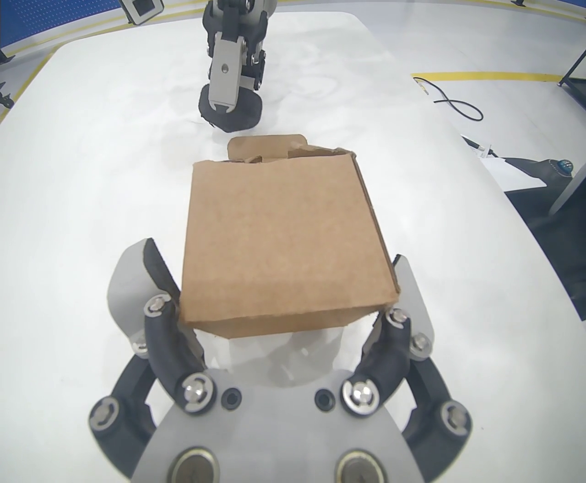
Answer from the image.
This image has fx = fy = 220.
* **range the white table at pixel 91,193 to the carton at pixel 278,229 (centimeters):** 22.0
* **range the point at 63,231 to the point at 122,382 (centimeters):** 18.8
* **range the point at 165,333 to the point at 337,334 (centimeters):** 11.2
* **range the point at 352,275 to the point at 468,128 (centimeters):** 155.6
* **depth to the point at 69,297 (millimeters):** 159
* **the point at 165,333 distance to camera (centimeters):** 7.2
